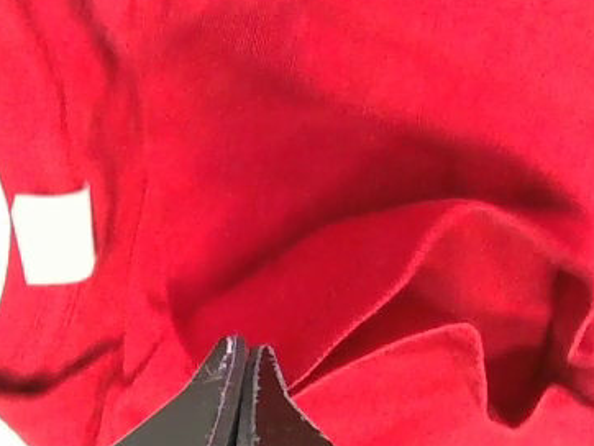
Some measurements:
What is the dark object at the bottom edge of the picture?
the gripper's jaws
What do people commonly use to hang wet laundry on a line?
clothes pegs
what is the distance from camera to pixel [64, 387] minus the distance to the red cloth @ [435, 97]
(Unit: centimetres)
4.6 centimetres.
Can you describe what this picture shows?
A close view of rumpled red fabric with a small white patch on the left and the dark tips of a gripper at the bottom.
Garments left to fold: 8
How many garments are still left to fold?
There are 8 garments left to fold.
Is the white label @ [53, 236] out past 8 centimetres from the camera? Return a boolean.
True
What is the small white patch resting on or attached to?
the red fabric
